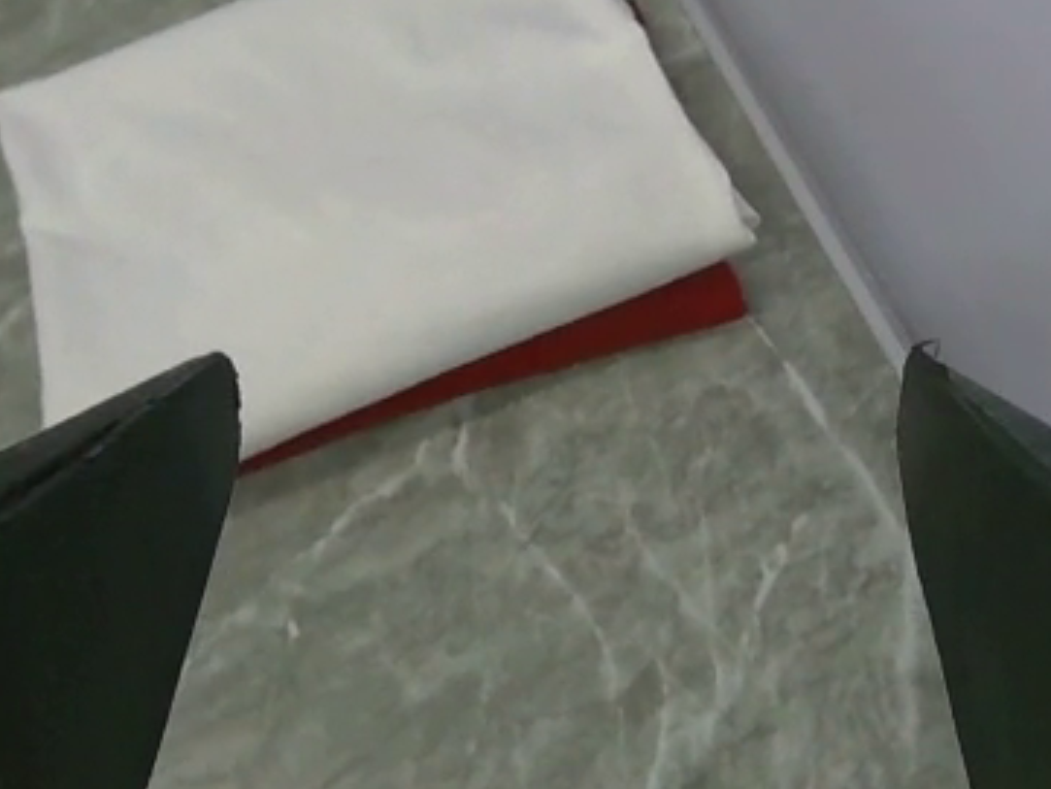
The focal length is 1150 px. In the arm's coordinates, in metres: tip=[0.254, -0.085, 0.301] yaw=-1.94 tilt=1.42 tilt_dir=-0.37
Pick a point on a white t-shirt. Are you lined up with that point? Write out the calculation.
White t-shirt: at (347, 170)
Spot straight below the gripper: (613, 739)
Gap right in the image ~ -0.107 m
Gap up in the image ~ 0.208 m
Image right, in the arm's axes = (cos(yaw), sin(yaw)) = (cos(-1.94), sin(-1.94)) = (-0.361, -0.933)
Image up, in the arm's axes = (-sin(yaw), cos(yaw)) = (0.933, -0.361)
Move = gap right * image right + gap up * image up = -0.107 * (-0.361, -0.933) + 0.208 * (0.933, -0.361) = (0.233, 0.025) m
New position = tip + move = (0.254, -0.085) + (0.233, 0.025) = (0.487, -0.060) m
Distance to move = sqrt(0.233**2 + 0.025**2) = 0.234 m
Lined up (within 0.02 m)? 0.234 >= 0.02, so no
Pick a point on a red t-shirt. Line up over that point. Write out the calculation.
Red t-shirt: at (519, 365)
Spot straight below the gripper: (613, 739)
Gap right in the image ~ -0.038 m
Gap up in the image ~ 0.139 m
Image right, in the arm's axes = (cos(yaw), sin(yaw)) = (cos(-1.94), sin(-1.94)) = (-0.361, -0.933)
Image up, in the arm's axes = (-sin(yaw), cos(yaw)) = (0.933, -0.361)
Move = gap right * image right + gap up * image up = -0.038 * (-0.361, -0.933) + 0.139 * (0.933, -0.361) = (0.143, -0.015) m
New position = tip + move = (0.254, -0.085) + (0.143, -0.015) = (0.397, -0.100) m
Distance to move = sqrt(0.143**2 + (-0.015)**2) = 0.144 m
Lined up before moving (within 0.02 m)? 0.144 >= 0.02, so no
